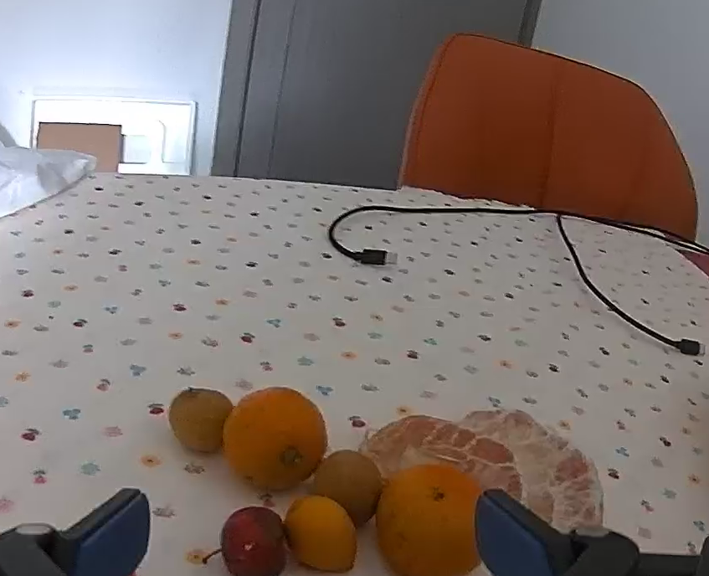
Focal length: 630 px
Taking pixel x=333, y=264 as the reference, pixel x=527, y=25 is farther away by 1.33 m.
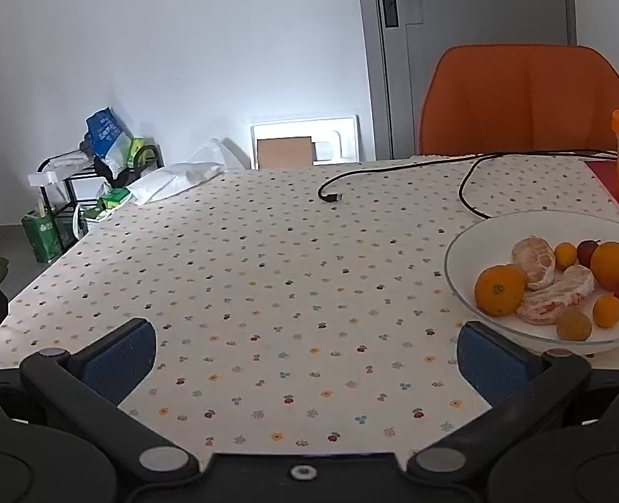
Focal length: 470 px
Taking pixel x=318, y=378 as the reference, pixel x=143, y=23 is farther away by 1.52 m.
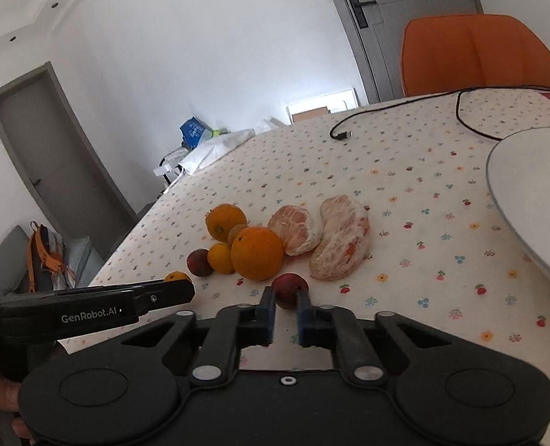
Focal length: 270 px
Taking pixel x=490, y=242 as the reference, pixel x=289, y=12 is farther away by 1.16 m.
